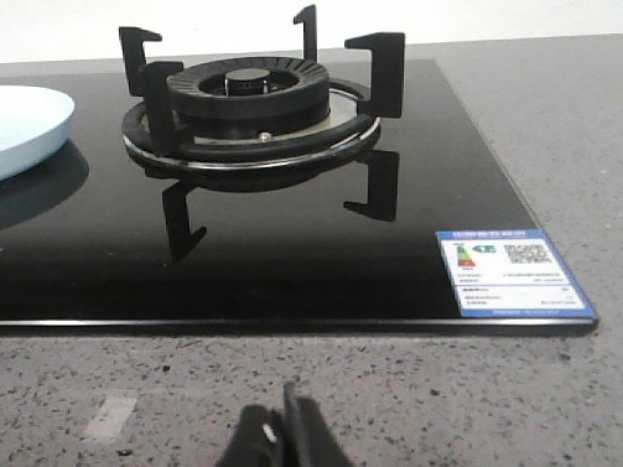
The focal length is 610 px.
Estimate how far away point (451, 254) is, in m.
0.26
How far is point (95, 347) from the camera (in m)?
0.23
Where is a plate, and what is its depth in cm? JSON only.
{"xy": [24, 120], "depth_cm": 44.2}
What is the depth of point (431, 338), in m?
0.22
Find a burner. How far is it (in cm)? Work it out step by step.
Position in the image: (261, 112)
Edges: (142, 101), (401, 77)
Span in the image = sqrt((401 - 142)^2 + (101 - 77)^2) = 260 px
Real span ≈ 15.4 cm
Depth = focal length * real span / span in the image = 610 * 15.4 / 260 = 36.1 cm
